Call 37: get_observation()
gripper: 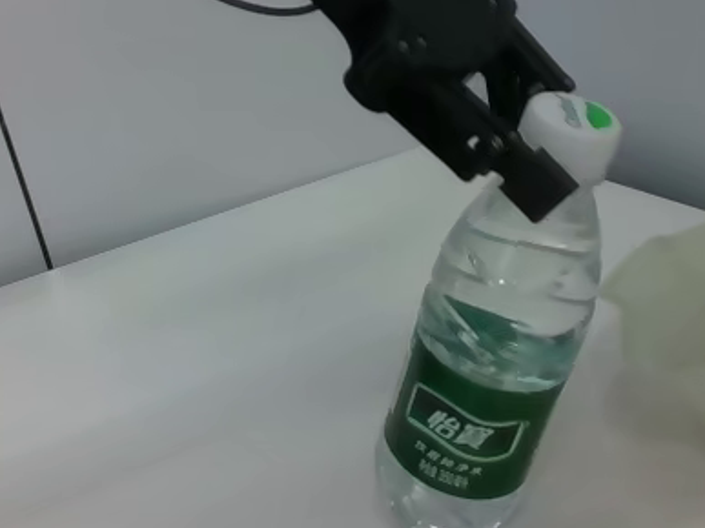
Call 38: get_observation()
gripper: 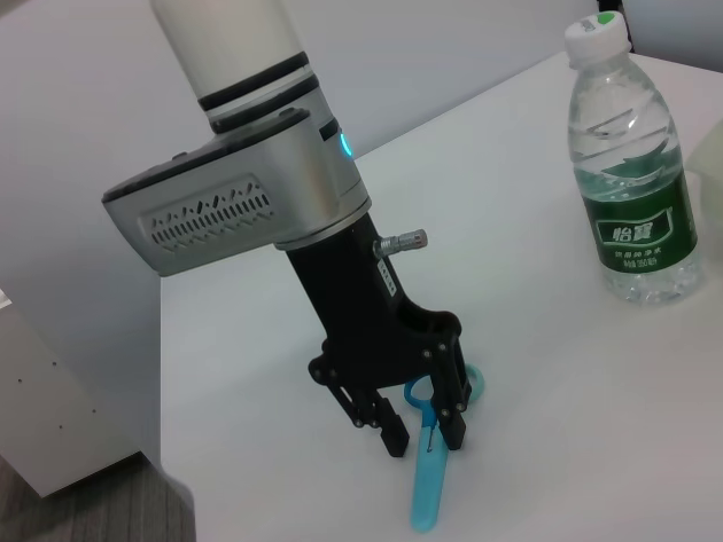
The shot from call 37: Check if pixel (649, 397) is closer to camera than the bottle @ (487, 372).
No.

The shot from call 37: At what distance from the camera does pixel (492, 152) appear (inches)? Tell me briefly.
It's roughly 14.6 in from the lens.

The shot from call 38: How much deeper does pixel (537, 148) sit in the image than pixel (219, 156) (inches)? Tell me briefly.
About 15.1 in further away.

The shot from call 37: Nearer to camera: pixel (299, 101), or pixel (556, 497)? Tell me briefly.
Pixel (556, 497) is nearer.

